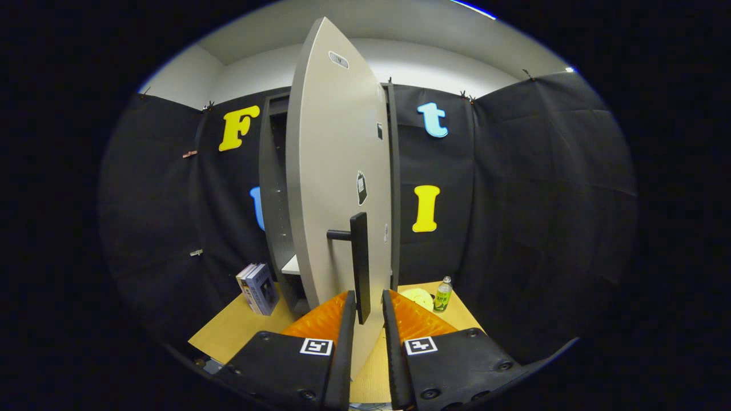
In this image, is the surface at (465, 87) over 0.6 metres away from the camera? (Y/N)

Y.

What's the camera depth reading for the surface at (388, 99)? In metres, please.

0.420 metres.

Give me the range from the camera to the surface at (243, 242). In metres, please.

0.915 metres.

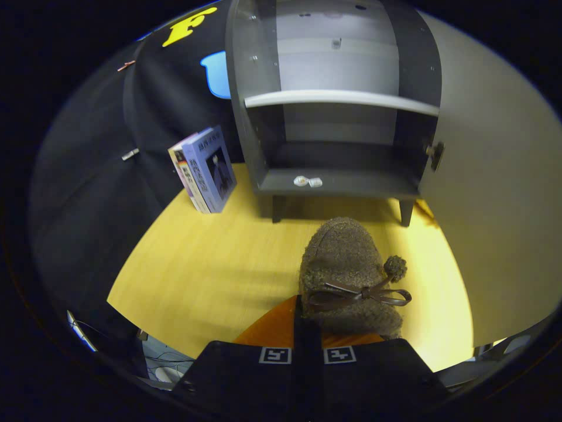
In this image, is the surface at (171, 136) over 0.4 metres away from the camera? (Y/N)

Y.

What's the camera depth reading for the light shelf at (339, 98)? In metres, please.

0.238 metres.

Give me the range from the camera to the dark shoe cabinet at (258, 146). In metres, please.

0.361 metres.

